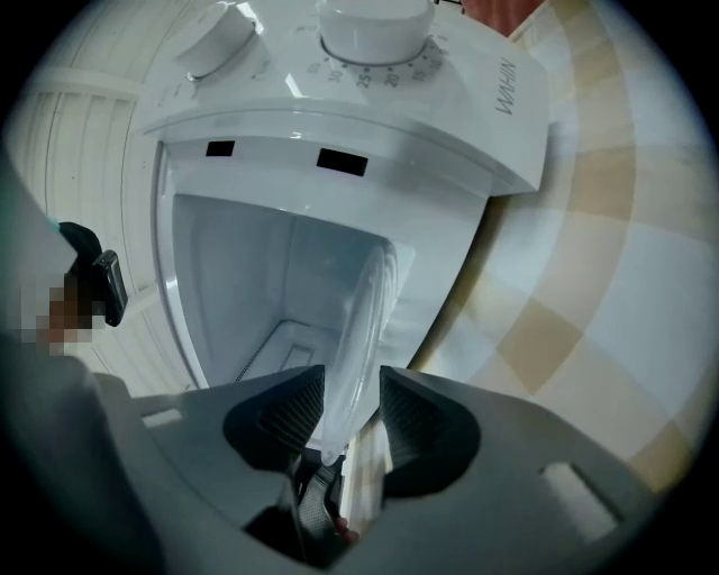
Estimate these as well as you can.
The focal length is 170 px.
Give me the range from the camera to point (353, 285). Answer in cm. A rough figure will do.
37
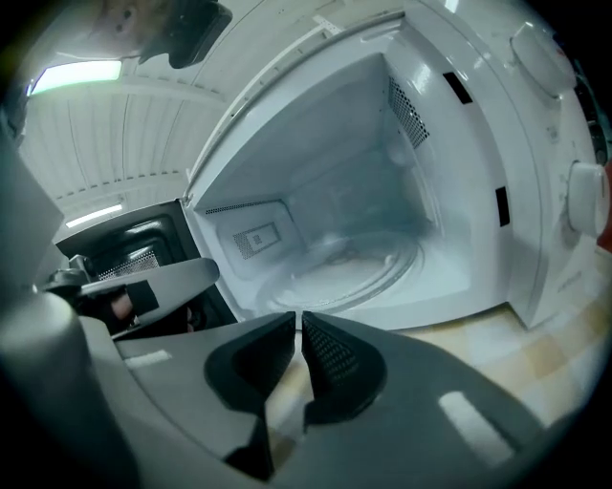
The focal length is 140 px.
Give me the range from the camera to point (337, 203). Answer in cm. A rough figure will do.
34
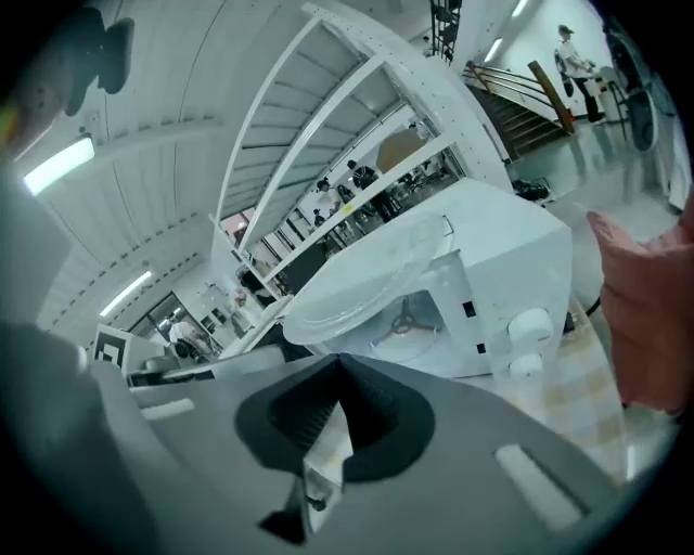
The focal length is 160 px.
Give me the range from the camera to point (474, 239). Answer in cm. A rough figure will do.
11
